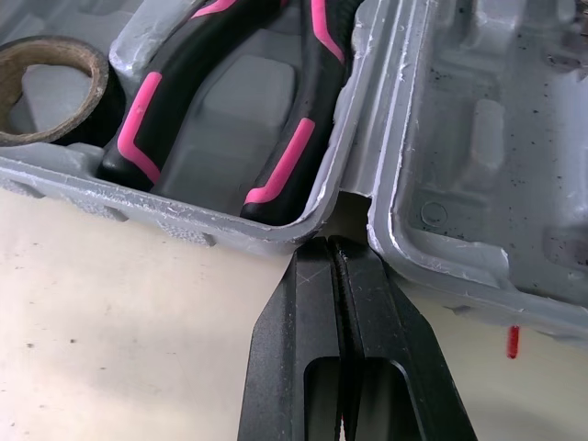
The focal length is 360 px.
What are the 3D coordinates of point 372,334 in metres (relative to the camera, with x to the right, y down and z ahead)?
(0.014, 0.020, 0.061)

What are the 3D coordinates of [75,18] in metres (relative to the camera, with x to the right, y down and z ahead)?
(-0.078, -0.073, 0.129)

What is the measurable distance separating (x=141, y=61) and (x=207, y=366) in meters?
0.092

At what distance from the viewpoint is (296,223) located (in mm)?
82

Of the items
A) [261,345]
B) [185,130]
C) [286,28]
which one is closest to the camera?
[261,345]

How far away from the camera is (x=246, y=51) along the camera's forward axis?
12.7cm

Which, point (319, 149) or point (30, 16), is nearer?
point (319, 149)

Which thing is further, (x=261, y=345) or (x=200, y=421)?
(x=200, y=421)

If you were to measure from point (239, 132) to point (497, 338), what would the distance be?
0.301 ft

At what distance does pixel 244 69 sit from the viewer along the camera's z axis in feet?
0.401

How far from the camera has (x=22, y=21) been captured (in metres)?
0.119

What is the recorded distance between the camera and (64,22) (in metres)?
0.127

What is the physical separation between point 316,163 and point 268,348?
0.051m

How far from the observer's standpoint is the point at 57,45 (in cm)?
11.4

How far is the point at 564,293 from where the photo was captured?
9.4 centimetres

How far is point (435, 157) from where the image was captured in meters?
0.105

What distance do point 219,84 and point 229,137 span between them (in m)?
0.021

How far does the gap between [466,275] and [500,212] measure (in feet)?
0.124

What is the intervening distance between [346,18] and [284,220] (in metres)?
0.074

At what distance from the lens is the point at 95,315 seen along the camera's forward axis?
0.092 metres

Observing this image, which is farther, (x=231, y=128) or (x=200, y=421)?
(x=231, y=128)

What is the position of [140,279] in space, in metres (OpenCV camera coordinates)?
(-0.041, 0.016, 0.096)

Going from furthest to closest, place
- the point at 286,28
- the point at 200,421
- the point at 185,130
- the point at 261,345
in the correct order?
the point at 286,28 → the point at 185,130 → the point at 200,421 → the point at 261,345
